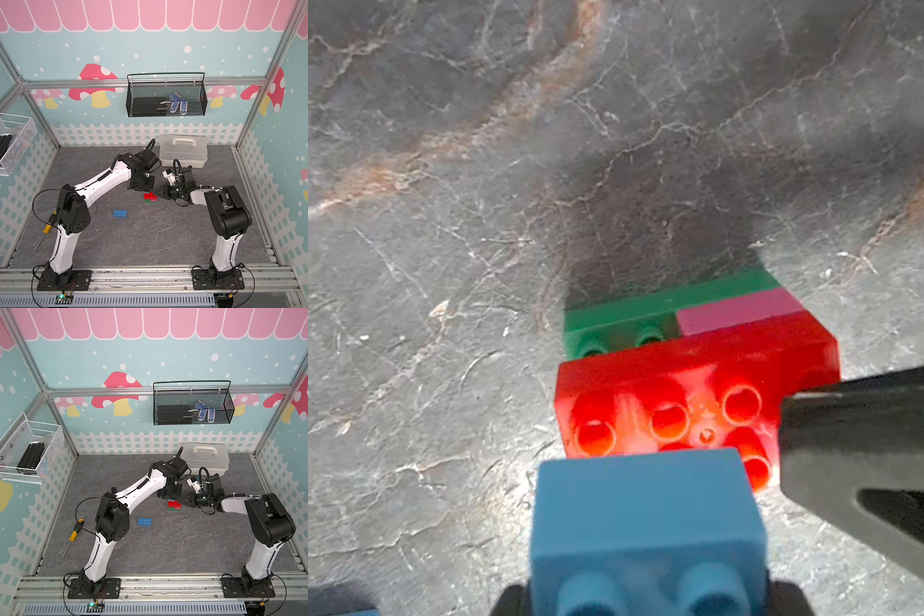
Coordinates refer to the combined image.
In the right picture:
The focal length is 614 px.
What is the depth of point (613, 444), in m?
0.133
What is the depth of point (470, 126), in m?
0.171
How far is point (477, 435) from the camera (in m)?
0.194
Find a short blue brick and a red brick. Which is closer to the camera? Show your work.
Short blue brick: at (646, 546), depth ≈ 8.1 cm
Red brick: at (668, 395), depth ≈ 13.5 cm
Compare the depths: 8.1 < 13.5
Closer: short blue brick
